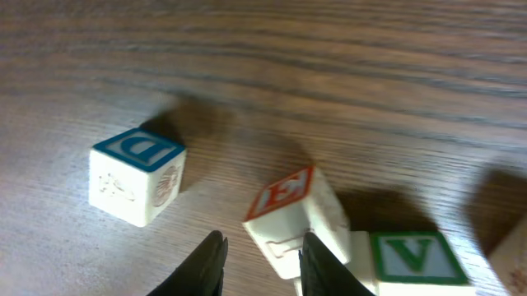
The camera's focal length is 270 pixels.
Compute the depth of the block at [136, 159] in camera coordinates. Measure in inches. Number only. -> 4.4
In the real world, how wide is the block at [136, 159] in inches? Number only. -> 1.7
